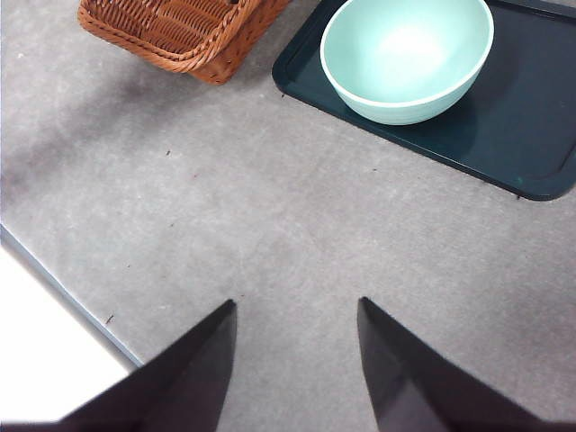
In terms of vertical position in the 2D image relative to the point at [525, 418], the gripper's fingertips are further up.
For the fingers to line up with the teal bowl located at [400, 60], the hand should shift 0.09 meters to the right.
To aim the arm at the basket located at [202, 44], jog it 0.08 meters to the left and 0.08 meters up.
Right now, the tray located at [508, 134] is 0.25 meters from the gripper tips.
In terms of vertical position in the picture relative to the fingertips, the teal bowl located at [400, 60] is further up.
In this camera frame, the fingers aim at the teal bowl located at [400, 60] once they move up.
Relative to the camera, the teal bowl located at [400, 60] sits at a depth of 0.35 meters.
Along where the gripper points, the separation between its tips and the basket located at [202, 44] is 0.26 meters.
